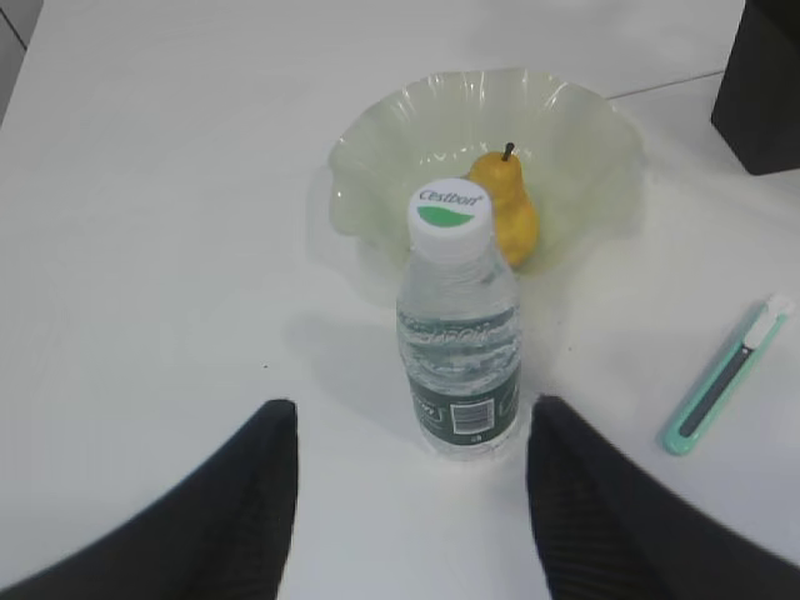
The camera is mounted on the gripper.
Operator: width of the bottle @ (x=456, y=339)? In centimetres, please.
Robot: 5 centimetres
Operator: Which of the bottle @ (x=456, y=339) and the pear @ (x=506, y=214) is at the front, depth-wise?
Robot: the bottle
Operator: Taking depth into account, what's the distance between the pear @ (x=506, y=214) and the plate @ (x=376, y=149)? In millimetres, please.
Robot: 134 millimetres
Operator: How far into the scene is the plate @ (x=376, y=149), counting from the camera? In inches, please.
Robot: 19 inches
